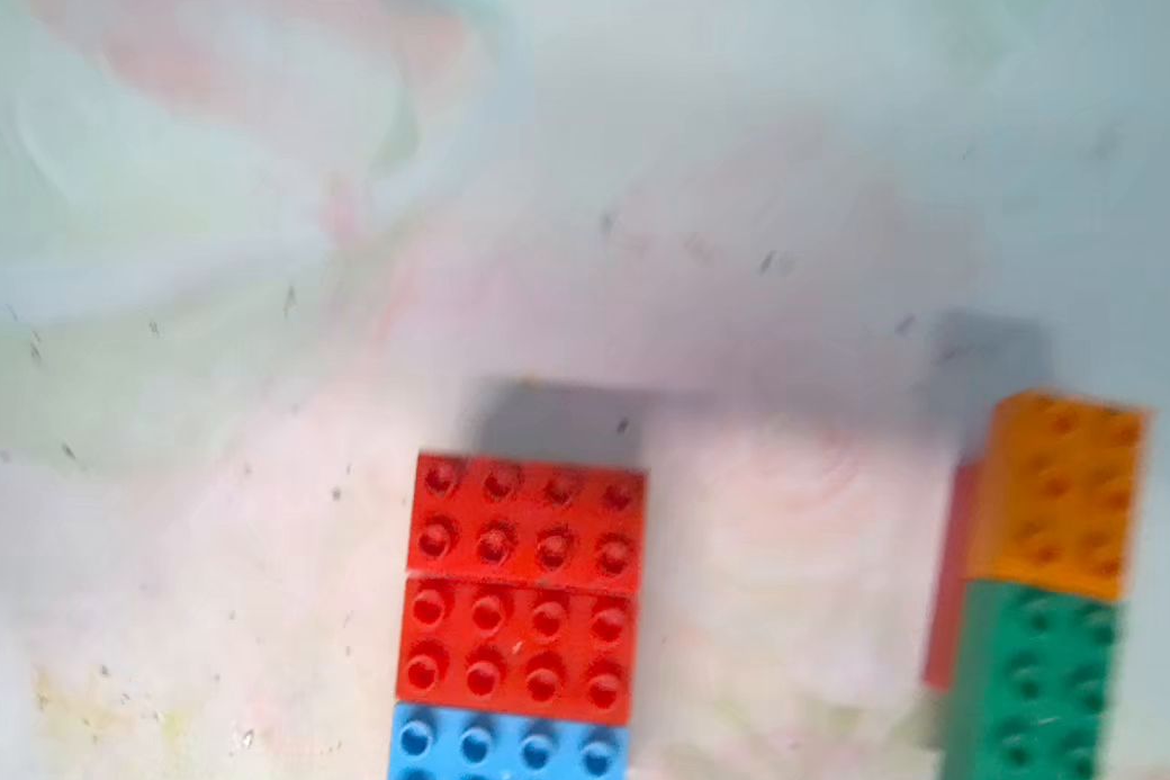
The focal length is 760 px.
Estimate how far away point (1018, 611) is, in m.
0.198
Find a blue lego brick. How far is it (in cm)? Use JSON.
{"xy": [493, 777], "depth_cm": 20.3}
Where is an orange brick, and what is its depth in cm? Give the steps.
Pixel: (1063, 449)
Endpoints: (1042, 588), (1075, 398)
Size in pixels = √((1075 - 1042)² + (588 - 398)²) = 193 px
Physical size ≈ 4.8 cm
Depth = focal length × physical size / size in pixels = 760 × 4.8 / 193 = 18.9 cm
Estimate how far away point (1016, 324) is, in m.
0.242
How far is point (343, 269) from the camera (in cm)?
25.8
